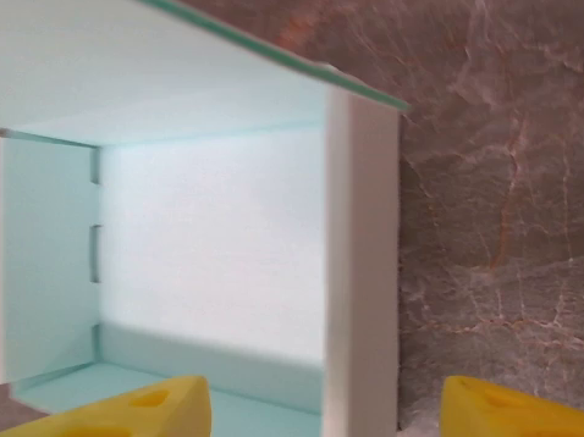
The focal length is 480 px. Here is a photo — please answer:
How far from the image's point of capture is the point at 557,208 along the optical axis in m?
0.120

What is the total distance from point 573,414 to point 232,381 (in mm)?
131

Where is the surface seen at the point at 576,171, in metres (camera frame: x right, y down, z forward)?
(0.073, -0.012, 0.117)

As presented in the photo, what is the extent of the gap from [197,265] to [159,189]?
0.037 metres

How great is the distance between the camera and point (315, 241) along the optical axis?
6.22 inches

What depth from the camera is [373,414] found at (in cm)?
12.4

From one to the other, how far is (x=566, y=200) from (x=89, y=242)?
0.628 feet

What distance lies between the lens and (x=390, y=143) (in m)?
0.136

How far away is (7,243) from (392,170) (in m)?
0.154

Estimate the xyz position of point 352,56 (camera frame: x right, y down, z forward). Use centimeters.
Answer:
(2.0, -5.2, 15.3)

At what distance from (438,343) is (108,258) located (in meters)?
0.150

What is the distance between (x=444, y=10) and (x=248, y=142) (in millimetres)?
78

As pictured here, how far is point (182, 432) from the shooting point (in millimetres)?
80

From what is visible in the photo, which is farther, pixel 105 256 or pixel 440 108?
pixel 105 256

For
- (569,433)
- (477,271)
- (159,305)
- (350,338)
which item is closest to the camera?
(569,433)

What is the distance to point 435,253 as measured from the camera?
0.138 meters

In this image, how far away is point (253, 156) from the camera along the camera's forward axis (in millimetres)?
172

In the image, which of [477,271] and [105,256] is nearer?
[477,271]

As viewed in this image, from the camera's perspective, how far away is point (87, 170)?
0.717 ft

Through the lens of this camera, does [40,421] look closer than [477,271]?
Yes

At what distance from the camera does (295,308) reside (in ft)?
0.536

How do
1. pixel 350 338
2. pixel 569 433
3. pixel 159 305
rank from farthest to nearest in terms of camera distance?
pixel 159 305
pixel 350 338
pixel 569 433

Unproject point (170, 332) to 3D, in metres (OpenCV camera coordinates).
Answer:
(-0.049, 0.047, 0.198)
